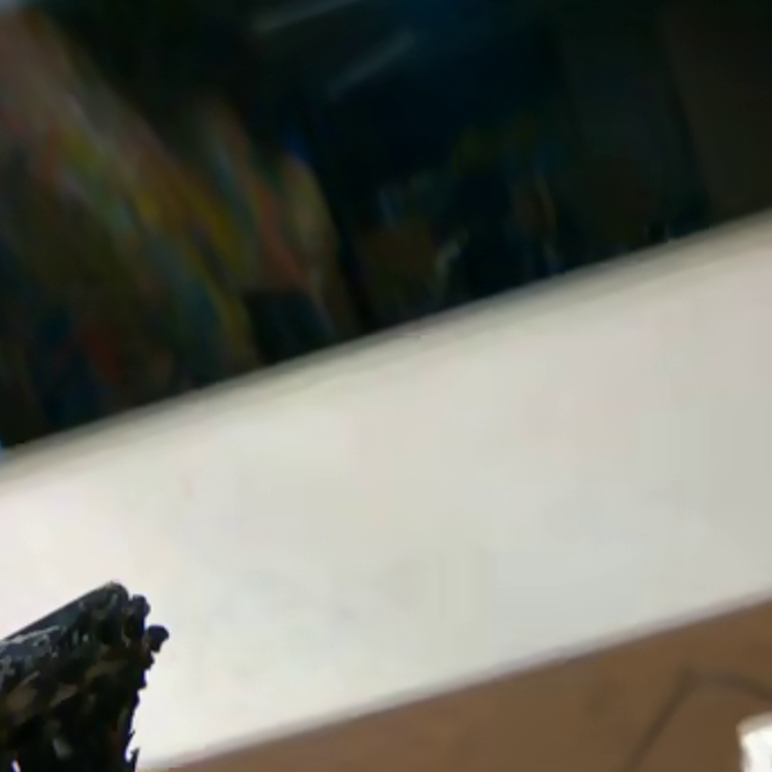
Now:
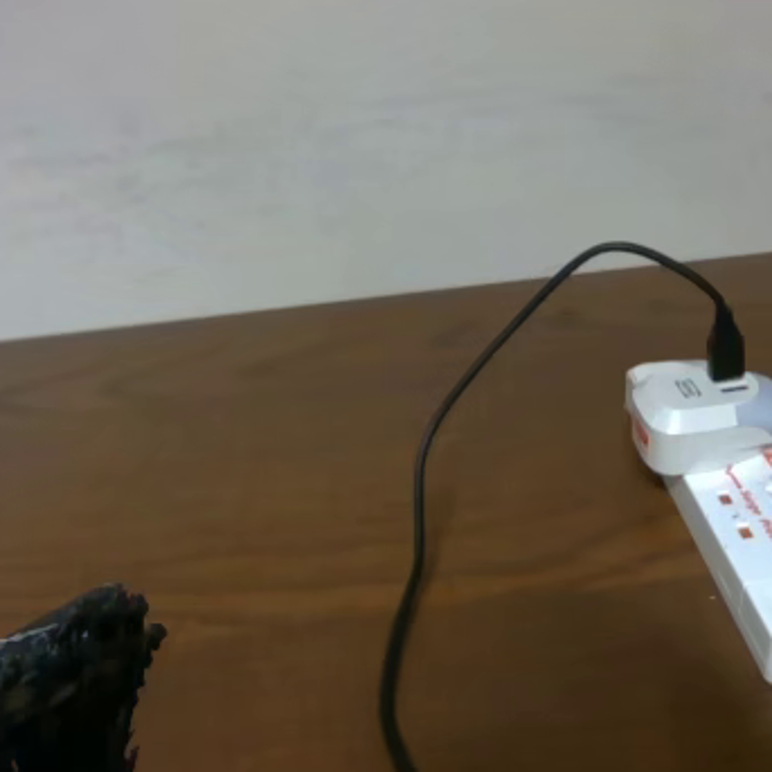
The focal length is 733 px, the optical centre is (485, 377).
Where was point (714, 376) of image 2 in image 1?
out of view
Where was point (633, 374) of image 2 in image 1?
[745, 743]
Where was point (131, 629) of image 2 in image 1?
on the gripper
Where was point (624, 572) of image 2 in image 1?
out of view
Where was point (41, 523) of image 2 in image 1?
out of view
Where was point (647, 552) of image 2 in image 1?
out of view
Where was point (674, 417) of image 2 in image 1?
out of view
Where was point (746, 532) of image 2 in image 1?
out of view
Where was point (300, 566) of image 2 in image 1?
out of view
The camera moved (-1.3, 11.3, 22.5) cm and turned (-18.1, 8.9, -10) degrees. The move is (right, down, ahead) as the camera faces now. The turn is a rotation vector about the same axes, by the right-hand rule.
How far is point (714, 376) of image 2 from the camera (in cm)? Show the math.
Same point in image 1: out of view, so can't triangulate
Depth ≈ 34.6 cm
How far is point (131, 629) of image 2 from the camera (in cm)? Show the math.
Same point in image 1: it moves with the camera, so can't triangulate
Depth ≈ 8.8 cm
